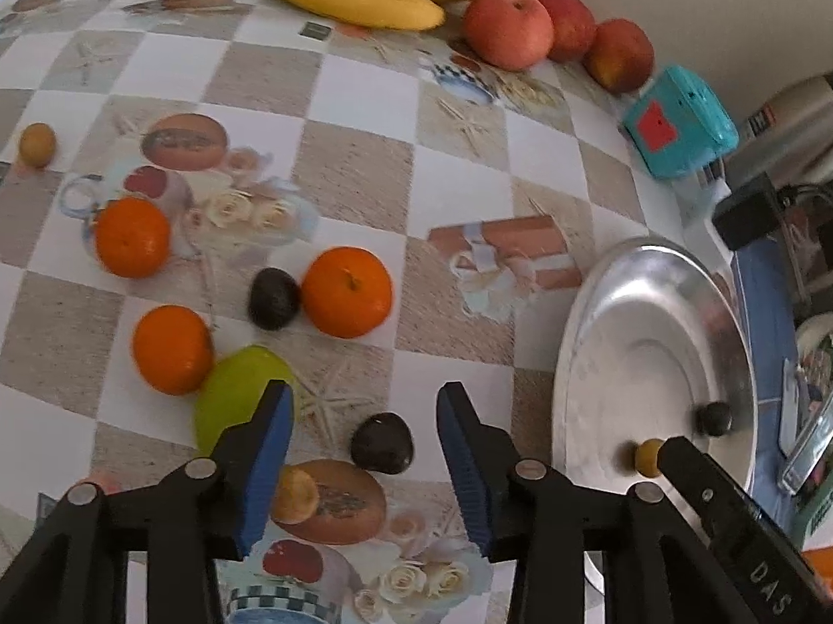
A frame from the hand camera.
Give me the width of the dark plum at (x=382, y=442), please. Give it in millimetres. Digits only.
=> 27
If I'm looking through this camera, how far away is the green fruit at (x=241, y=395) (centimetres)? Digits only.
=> 14.1
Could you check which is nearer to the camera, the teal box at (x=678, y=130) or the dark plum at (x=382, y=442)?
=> dark plum
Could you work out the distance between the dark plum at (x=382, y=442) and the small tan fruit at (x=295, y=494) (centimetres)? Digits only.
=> 4.2
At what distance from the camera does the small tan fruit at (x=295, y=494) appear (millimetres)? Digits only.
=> 143
